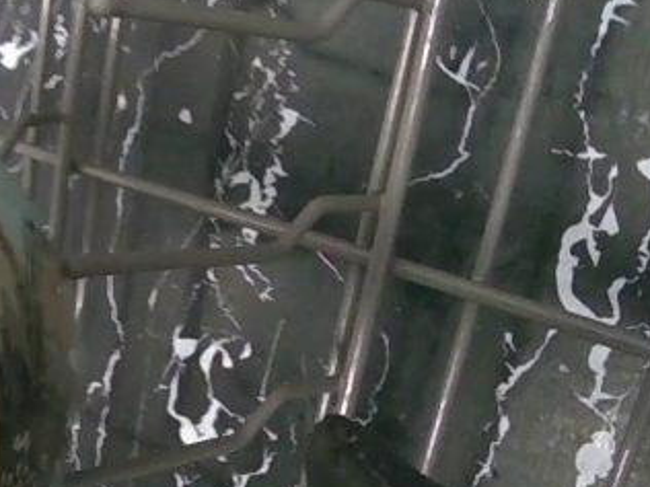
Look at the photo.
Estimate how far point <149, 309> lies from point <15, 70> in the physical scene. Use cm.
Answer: 10.1cm or so.
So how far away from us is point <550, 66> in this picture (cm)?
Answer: I'd estimate 22.7cm.
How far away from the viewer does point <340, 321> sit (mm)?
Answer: The depth is 260mm.
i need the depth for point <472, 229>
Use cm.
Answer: Around 24.0cm.
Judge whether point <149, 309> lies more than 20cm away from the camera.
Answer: yes
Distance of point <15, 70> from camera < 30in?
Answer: yes
